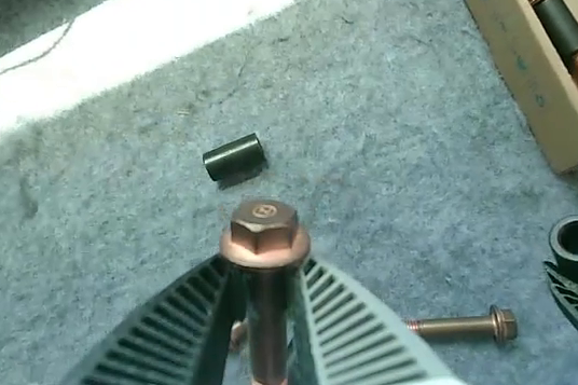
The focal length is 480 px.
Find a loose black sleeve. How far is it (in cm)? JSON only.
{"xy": [232, 156], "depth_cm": 28.2}
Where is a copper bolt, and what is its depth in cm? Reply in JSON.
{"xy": [263, 236], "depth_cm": 10.9}
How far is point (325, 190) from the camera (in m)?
0.286
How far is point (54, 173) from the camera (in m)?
0.314
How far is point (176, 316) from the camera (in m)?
0.099
